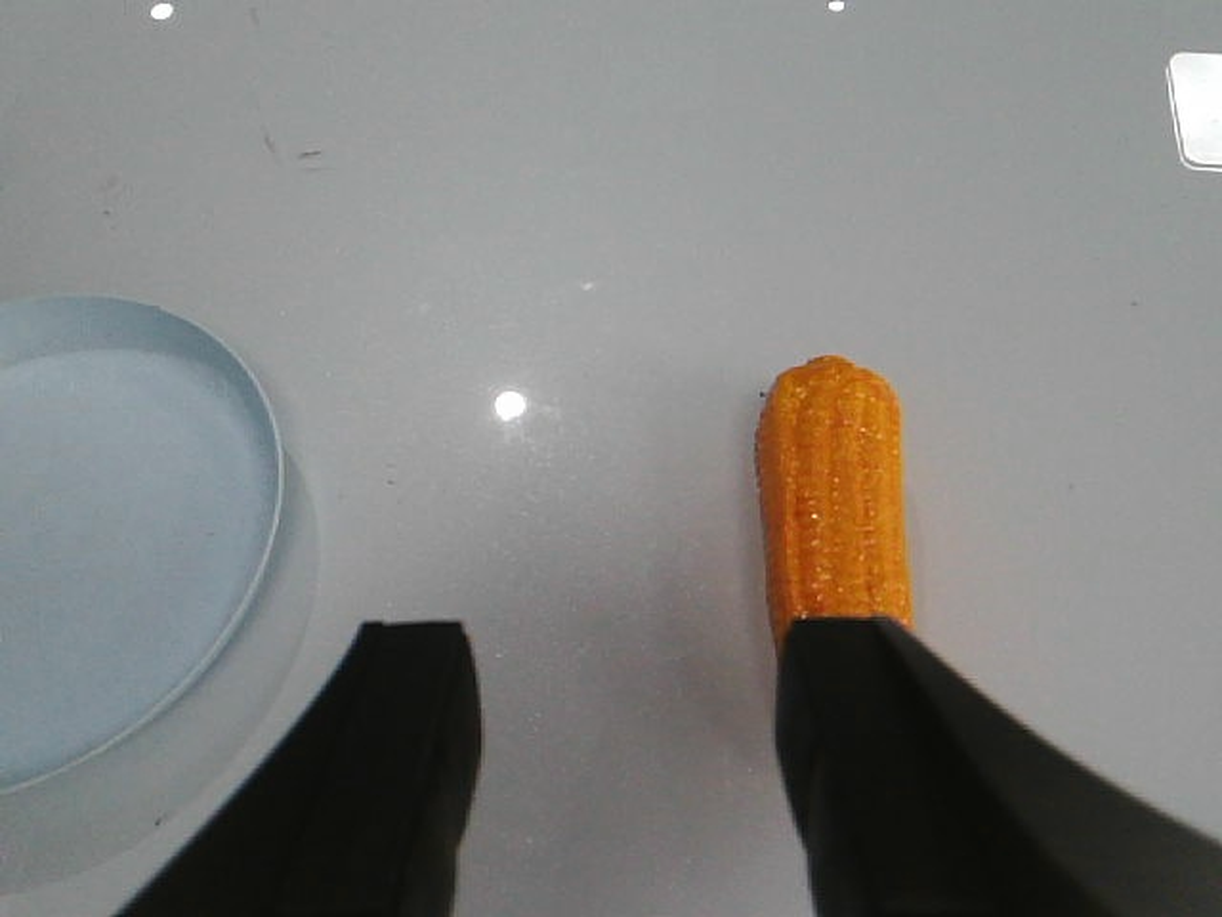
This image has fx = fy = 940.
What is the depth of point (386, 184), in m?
0.422
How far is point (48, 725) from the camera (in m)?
0.314
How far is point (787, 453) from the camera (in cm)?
29.8
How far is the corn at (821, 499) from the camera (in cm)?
28.7
